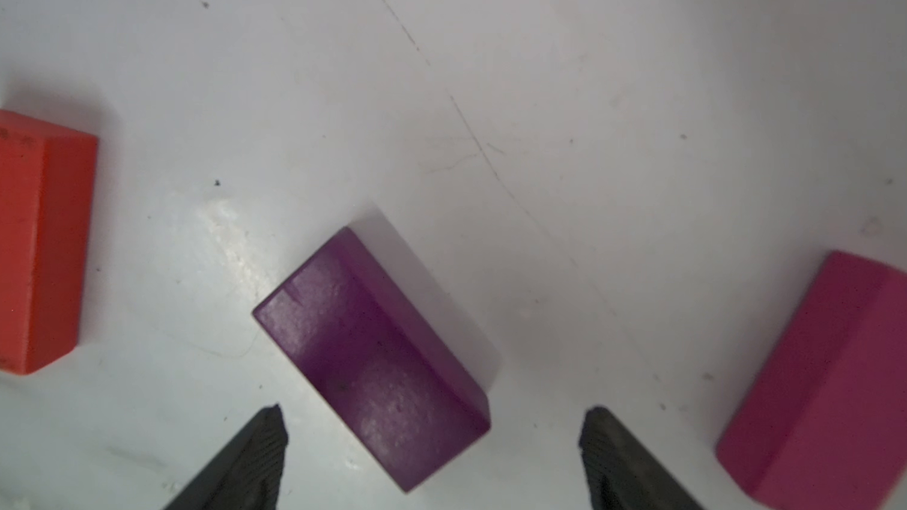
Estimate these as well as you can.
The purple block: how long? 5.8 cm
